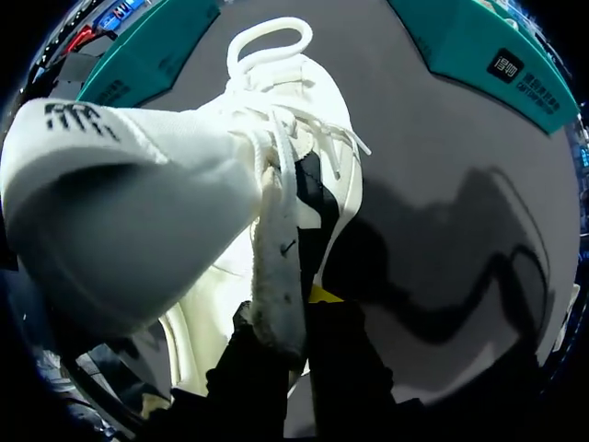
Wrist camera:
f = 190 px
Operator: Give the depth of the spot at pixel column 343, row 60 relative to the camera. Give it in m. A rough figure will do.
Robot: 0.19
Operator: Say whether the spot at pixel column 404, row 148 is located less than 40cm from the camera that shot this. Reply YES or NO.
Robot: YES.
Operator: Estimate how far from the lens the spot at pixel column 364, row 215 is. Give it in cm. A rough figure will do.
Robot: 17
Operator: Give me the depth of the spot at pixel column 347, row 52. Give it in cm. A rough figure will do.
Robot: 19
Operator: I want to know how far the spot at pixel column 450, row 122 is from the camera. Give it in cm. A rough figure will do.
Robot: 16
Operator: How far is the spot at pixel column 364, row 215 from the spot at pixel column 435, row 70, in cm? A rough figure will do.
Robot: 22
